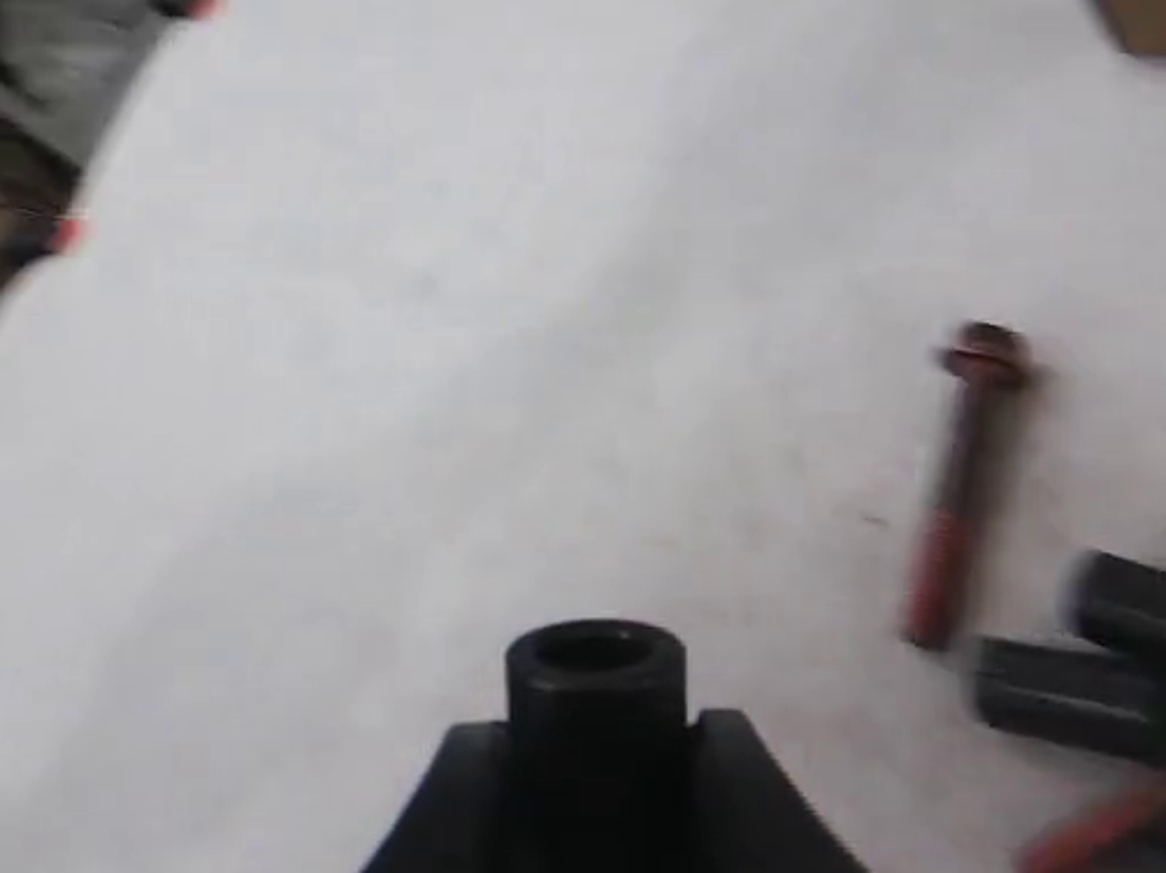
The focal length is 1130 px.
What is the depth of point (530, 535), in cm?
29.4
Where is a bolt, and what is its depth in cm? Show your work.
Position in the image: (990, 356)
Opposite edges: (947, 644), (991, 327)
Size in the image = sqrt((991 - 947)^2 + (644 - 327)^2) = 320 px
Physical size ≈ 6.8 cm
Depth = focal length * physical size / size in the image = 1130 * 6.8 / 320 = 24.0 cm
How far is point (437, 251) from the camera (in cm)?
35.9
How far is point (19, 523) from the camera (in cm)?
42.4
